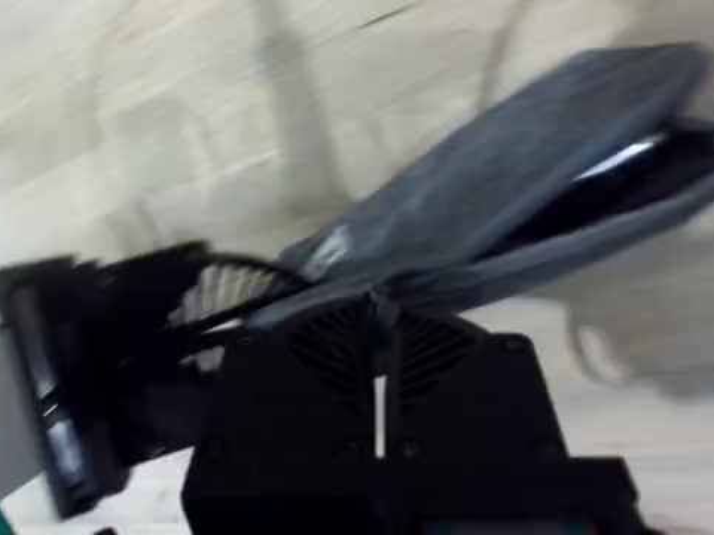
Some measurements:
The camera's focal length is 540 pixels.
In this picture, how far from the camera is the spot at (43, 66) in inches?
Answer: Roughly 15.7 in.
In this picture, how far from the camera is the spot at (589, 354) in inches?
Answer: Roughly 12.2 in.
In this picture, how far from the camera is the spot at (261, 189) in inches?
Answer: Roughly 14.2 in.
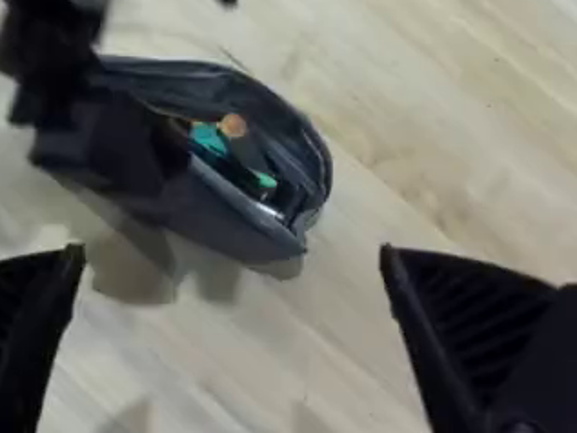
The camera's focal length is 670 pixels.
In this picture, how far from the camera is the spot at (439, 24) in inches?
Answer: Roughly 25.3 in.
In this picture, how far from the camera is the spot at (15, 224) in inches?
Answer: Roughly 19.3 in.
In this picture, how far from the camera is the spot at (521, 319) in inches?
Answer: Roughly 5.7 in.
